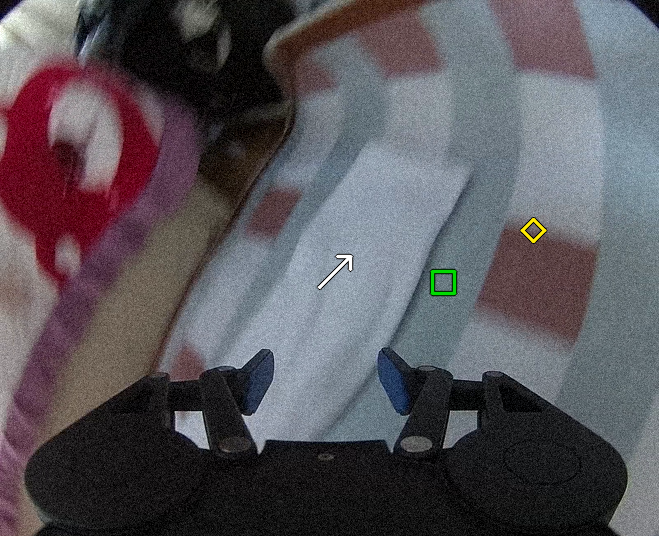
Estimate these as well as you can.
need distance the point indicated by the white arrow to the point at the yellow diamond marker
~141 millimetres

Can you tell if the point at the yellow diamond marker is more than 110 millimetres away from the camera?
yes

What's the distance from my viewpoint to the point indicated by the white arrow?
~238 millimetres

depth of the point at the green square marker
~195 millimetres

